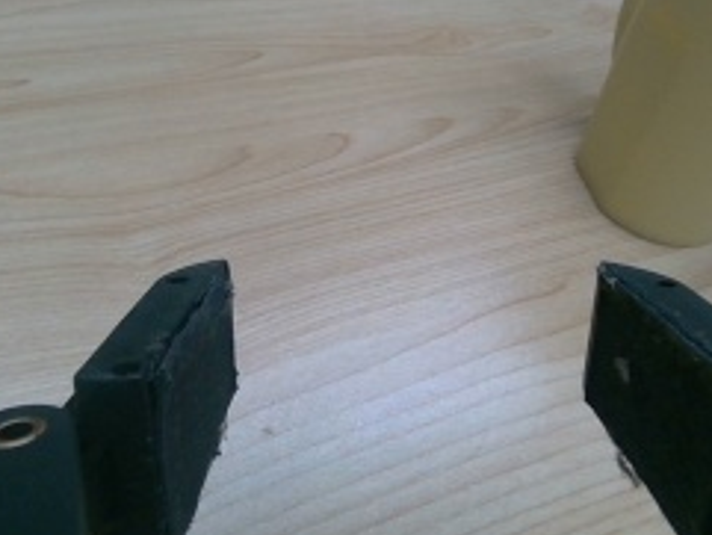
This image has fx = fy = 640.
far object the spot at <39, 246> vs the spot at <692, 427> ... The spot at <39, 246>
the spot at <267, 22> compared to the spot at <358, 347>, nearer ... The spot at <358, 347>
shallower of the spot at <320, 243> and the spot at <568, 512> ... The spot at <568, 512>
